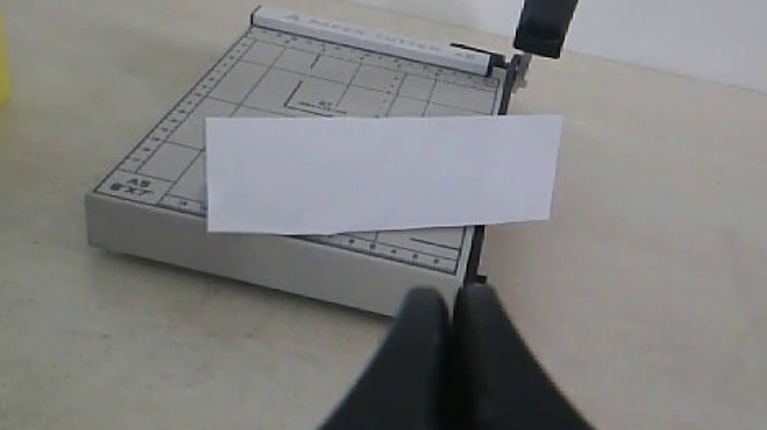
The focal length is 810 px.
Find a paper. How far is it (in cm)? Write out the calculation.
Location: (291, 178)
Edges: (208, 176), (554, 173)
Apparent size = sqrt((554 - 208)^2 + (176 - 173)^2) = 346 px
Physical size: about 17.9 cm
Depth = focal length * physical size / apparent size = 810 * 17.9 / 346 = 41.9 cm
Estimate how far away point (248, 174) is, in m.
0.40
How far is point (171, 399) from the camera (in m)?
0.33
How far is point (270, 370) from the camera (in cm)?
34.9
